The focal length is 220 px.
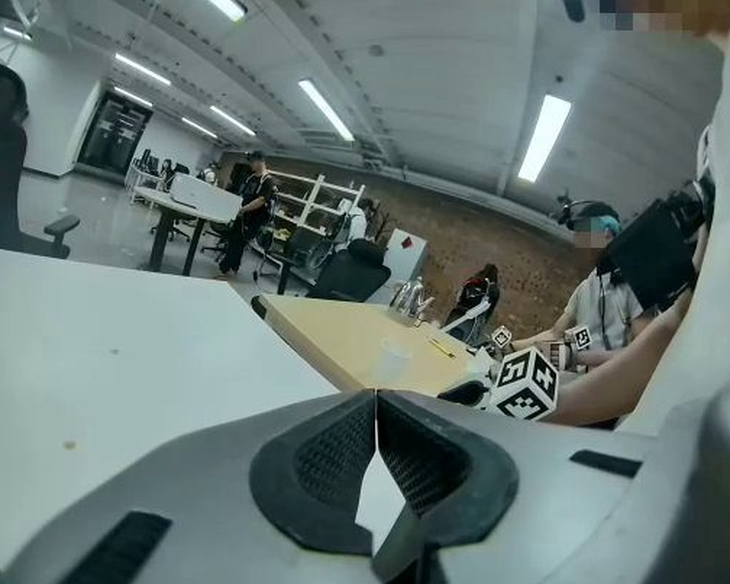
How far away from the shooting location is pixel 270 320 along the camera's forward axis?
0.572 metres

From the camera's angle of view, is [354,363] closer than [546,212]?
Yes

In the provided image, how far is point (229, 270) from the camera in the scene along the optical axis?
2542mm

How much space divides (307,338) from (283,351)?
11.1 cm

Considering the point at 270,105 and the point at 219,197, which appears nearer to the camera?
the point at 219,197

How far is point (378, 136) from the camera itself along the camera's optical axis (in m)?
2.836

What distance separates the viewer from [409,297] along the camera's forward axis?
1011 millimetres

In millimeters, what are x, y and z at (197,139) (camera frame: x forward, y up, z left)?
(3860, 3617, 4063)

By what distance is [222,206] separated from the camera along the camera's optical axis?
1.775 m

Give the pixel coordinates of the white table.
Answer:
[63,381]

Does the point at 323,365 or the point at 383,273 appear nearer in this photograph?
the point at 323,365

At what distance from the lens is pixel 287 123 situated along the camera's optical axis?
10.855 ft

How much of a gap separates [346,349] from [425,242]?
269.5 cm

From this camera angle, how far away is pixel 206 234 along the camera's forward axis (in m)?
3.498

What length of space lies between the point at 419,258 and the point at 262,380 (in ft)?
9.463

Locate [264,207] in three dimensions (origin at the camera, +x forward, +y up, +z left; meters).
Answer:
(2.348, 0.981, 1.187)

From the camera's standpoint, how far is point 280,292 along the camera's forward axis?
56.22 inches

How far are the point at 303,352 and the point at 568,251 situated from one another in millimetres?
3924
